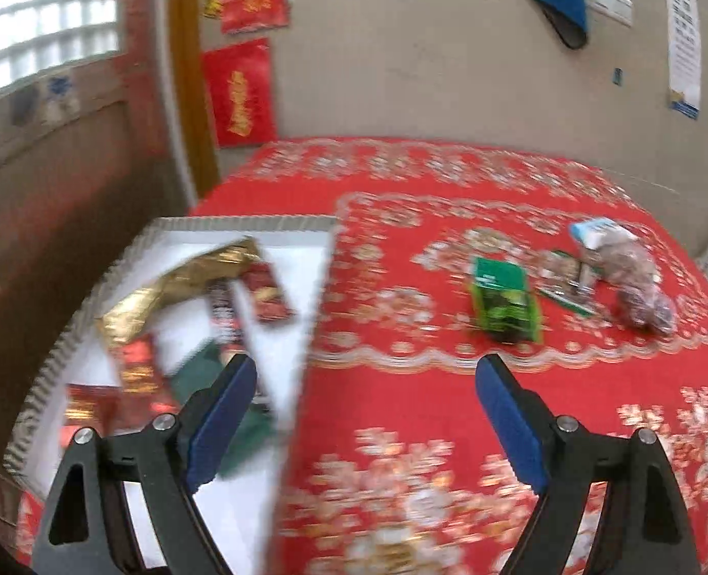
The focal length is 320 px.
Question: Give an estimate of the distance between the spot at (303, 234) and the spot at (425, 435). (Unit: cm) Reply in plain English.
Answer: I'd say 22.0 cm.

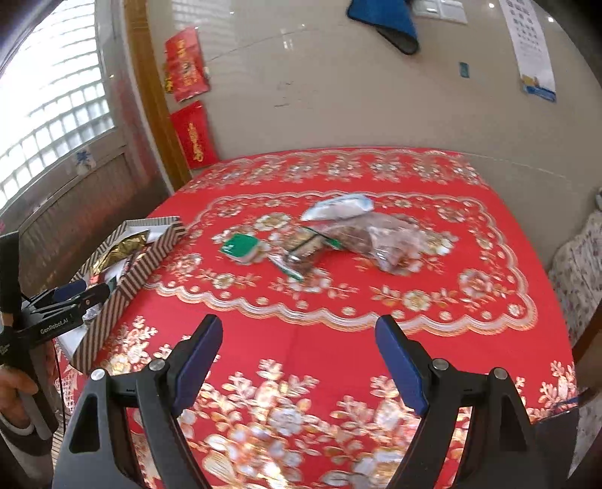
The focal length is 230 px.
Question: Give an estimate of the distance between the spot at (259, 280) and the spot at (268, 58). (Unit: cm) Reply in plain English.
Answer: I'd say 65.0 cm.

